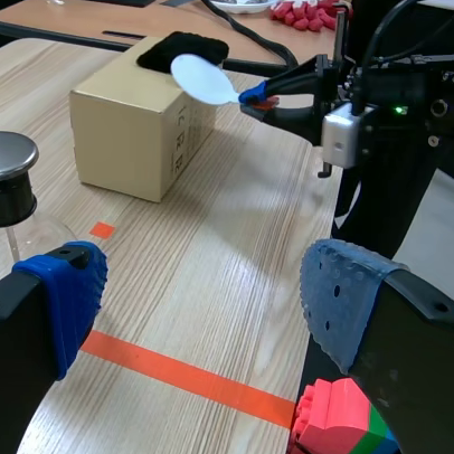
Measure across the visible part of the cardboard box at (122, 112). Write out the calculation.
Actual size ≈ 13.3 cm
Opposite edges: (93, 75), (175, 179)
Size in the image = √((175 − 93)² + (179 − 75)²) = 132 px
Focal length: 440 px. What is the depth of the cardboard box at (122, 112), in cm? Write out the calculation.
Depth = focal length × actual size / size in the image = 440 × 13.3 / 132 = 44.3 cm
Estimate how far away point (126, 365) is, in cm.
32.2
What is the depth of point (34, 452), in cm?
27.6
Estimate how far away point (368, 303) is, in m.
0.103
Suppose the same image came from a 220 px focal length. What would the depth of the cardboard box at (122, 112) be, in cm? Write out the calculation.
Depth = focal length × actual size / size in the image = 220 × 13.3 / 132 = 22.2 cm
